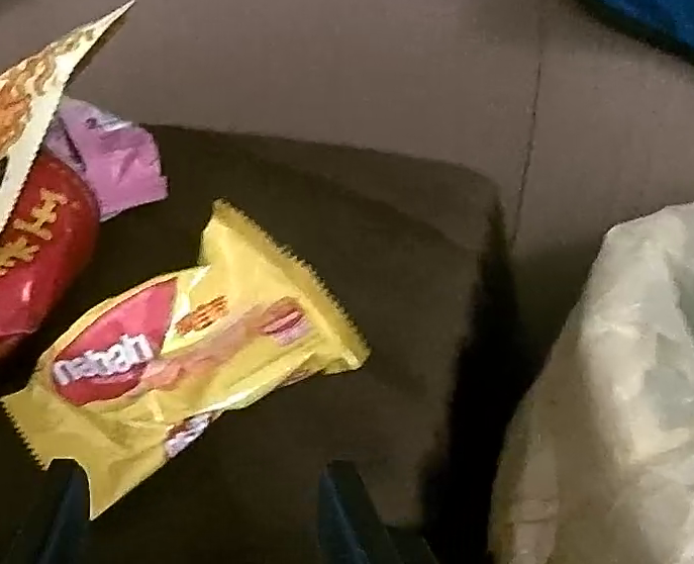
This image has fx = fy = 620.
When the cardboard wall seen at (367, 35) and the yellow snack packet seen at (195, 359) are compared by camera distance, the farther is the cardboard wall.
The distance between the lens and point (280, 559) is 162 millimeters.
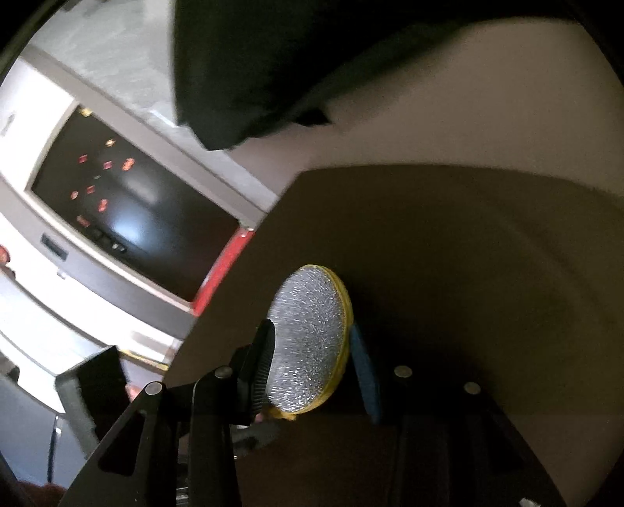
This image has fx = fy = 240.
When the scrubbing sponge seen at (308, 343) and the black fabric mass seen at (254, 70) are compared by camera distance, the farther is the black fabric mass.
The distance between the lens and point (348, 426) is 120 millimeters.
